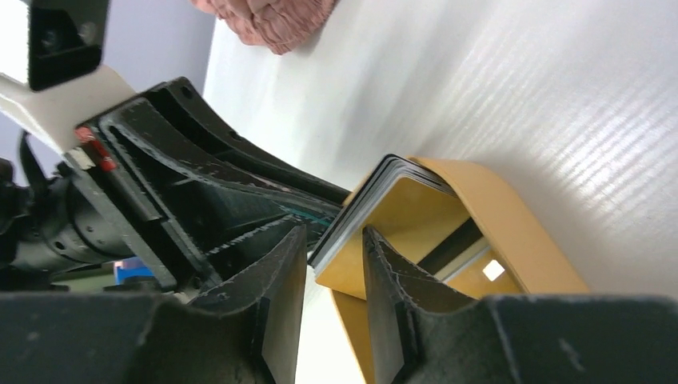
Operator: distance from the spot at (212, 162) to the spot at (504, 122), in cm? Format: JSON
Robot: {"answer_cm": 13.1}
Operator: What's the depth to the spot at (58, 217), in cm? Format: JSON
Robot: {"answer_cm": 17.3}
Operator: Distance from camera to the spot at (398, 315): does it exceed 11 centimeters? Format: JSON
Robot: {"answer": false}
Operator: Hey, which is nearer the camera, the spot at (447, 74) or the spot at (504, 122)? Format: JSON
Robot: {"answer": "spot at (504, 122)"}
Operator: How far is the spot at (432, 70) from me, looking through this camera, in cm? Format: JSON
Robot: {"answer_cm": 17.8}
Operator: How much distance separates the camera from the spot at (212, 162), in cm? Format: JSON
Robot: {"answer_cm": 16.0}
